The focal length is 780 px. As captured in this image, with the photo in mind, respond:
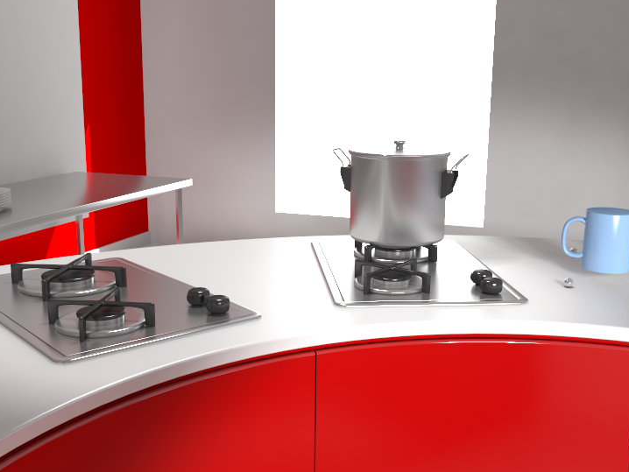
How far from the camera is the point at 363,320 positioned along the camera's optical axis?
3.58 feet

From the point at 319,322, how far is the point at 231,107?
433 cm

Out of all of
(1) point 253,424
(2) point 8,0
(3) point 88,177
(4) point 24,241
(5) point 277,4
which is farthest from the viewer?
(5) point 277,4

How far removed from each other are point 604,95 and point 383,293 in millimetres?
3702

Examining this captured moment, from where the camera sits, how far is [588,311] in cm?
115

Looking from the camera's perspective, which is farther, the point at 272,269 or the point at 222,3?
the point at 222,3

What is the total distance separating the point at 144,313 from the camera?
1.04 m

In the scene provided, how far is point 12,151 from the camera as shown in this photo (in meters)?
3.87

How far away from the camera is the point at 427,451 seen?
1131mm

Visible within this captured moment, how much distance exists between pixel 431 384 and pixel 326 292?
23 cm

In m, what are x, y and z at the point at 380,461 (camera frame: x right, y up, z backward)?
(0.10, -0.33, -1.12)

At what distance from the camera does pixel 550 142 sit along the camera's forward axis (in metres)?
4.59

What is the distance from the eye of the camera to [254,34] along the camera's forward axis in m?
5.10

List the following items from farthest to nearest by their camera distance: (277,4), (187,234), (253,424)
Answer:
(187,234) → (277,4) → (253,424)

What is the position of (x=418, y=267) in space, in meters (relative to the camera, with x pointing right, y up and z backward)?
(0.18, -0.06, -1.38)

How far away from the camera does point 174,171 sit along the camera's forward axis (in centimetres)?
550

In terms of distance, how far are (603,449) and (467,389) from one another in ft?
0.70

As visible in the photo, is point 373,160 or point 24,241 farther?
point 24,241

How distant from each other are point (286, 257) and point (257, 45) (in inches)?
153

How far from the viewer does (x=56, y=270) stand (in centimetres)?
126

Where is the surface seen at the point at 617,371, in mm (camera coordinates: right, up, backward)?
(426, -191, -1085)

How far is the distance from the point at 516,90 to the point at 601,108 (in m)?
0.49

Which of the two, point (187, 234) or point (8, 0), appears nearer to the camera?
point (8, 0)
